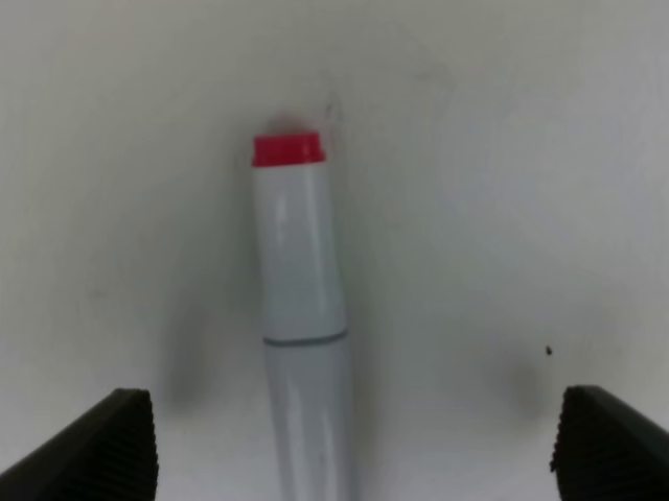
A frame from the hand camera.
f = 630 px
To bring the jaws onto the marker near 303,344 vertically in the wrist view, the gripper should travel 0.5 in up.
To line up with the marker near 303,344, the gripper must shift left.
